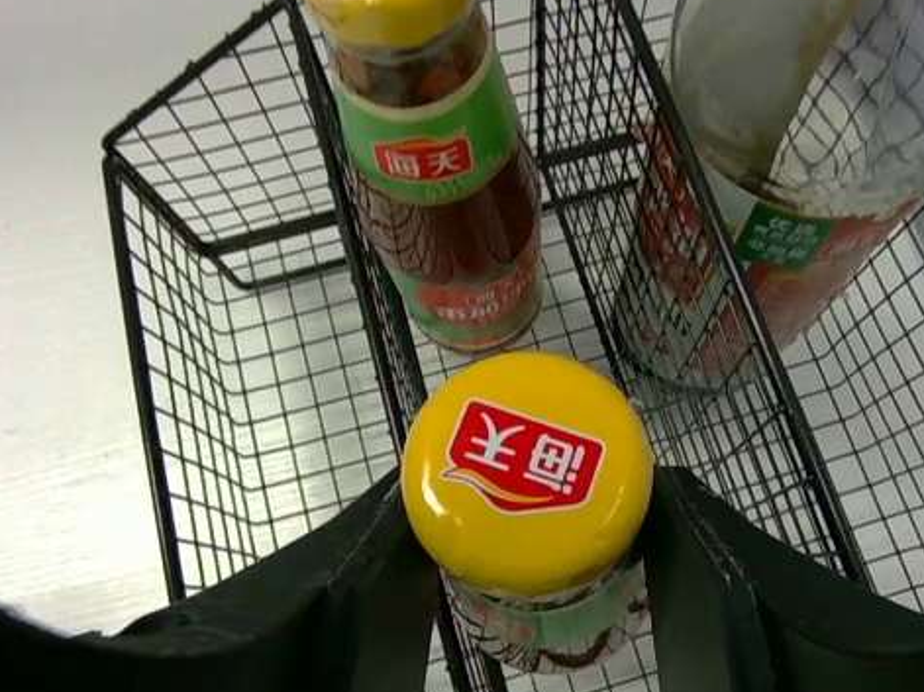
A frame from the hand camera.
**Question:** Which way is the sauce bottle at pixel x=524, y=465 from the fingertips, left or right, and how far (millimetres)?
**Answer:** Just about 2 mm left.

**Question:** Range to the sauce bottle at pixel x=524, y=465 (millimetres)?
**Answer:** Around 101 mm.

